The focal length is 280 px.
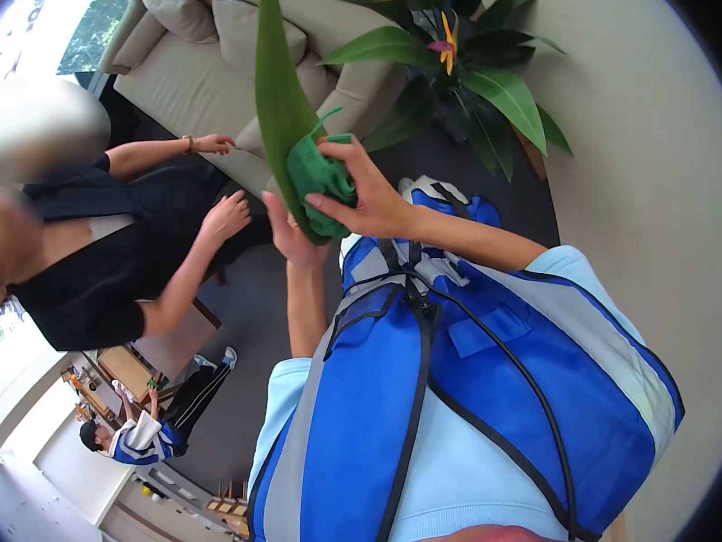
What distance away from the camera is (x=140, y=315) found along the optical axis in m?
0.450

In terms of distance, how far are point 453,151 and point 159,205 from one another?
1310 mm

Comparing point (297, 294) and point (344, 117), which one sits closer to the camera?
point (297, 294)

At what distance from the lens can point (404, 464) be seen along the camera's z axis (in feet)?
0.505

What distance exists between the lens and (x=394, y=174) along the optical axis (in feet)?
5.183

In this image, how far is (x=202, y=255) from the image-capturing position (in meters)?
0.534

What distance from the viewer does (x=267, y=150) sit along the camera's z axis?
25.8cm

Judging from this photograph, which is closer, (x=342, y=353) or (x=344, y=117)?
(x=342, y=353)

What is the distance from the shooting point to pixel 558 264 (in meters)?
0.284

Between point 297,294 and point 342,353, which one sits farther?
point 297,294

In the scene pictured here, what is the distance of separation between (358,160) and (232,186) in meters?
0.945

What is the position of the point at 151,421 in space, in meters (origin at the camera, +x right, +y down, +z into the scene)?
(-1.362, 0.994, 1.228)

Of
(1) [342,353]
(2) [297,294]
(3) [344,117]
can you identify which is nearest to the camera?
(1) [342,353]

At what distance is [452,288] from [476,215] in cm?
17.0

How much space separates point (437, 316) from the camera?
26.0 cm

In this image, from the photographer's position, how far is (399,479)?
0.479 feet

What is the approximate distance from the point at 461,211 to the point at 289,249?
12.14 inches

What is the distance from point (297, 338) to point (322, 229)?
0.596ft

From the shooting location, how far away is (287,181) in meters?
0.289

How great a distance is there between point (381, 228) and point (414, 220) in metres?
0.046

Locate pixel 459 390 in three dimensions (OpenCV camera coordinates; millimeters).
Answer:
(84, 99, 207)

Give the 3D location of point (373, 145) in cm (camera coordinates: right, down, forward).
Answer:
(3.0, -27.2, 55.9)

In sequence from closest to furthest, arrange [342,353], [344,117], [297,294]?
[342,353] < [297,294] < [344,117]
